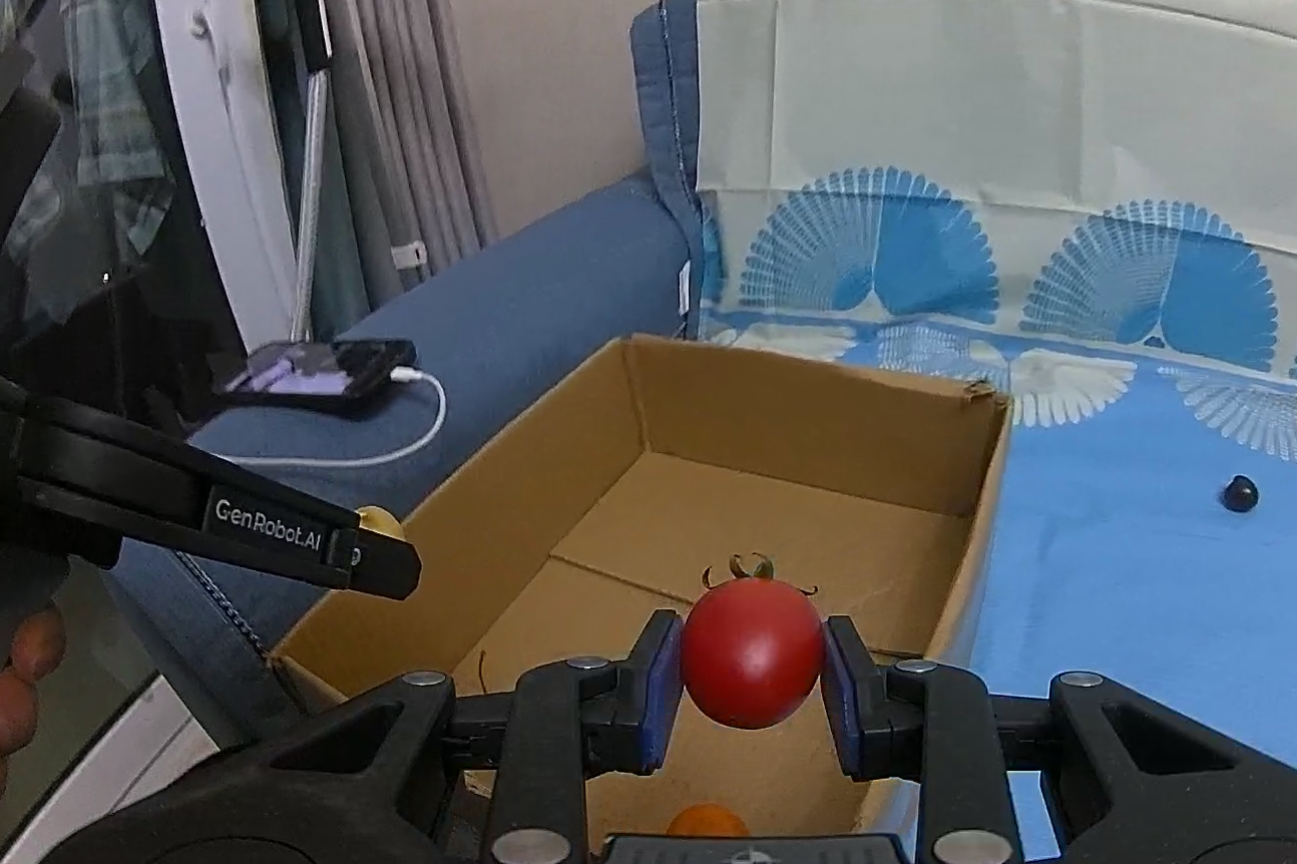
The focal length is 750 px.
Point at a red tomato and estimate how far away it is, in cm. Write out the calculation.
Pixel: (752, 636)
Edges: (752, 577), (752, 728)
Apparent size = 728 − 577 = 151 px
Actual size ≈ 2.7 cm
Depth = focal length × actual size / apparent size = 750 × 2.7 / 151 = 13.4 cm
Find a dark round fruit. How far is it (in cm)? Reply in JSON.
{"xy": [1242, 492], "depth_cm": 49.1}
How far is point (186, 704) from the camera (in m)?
0.385
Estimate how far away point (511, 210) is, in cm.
113.1
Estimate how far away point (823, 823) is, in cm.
32.5
